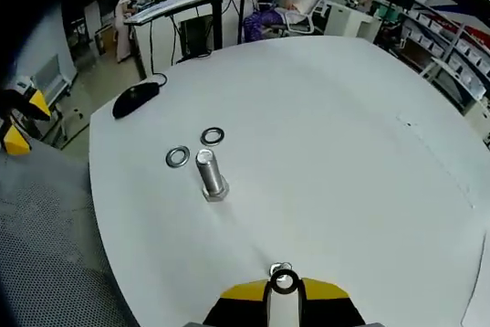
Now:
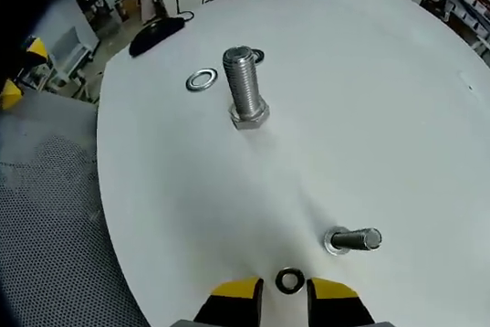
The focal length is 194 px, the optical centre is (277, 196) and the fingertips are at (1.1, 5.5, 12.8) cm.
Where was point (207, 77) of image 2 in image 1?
[182, 154]
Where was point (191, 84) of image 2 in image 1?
[169, 160]
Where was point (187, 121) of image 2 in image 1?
[167, 193]
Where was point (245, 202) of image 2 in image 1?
[216, 254]
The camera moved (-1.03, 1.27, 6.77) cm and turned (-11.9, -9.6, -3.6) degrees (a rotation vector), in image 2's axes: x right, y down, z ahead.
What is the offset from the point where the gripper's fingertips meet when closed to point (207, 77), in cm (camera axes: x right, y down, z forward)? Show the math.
Same point in image 1: (182, 154)
Lens distortion: too large to triangulate
Depth ≈ 16.9 cm
Right of the camera ≈ -7.4 cm
Down from the camera ≈ -12.8 cm
From the fingertips = (right, down, depth) − fingertips = (-7.4, -12.8, 16.9) − (1.1, 5.5, 12.8) = (-8.5, -18.3, 4.1) cm
Between the fingers? no
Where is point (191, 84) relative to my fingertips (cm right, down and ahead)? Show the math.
Same point in image 1: (169, 160)
Lens distortion: too large to triangulate
Depth ≈ 16.7 cm
Right of the camera ≈ -9.2 cm
Down from the camera ≈ -12.0 cm
From the fingertips = (right, down, depth) − fingertips = (-9.2, -12.0, 16.7) − (1.1, 5.5, 12.8) = (-10.3, -17.5, 3.9) cm
Between the fingers? no
